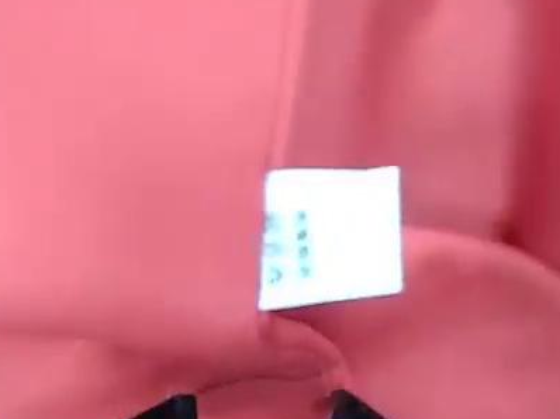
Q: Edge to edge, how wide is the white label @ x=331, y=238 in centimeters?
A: 2.6 cm or so.
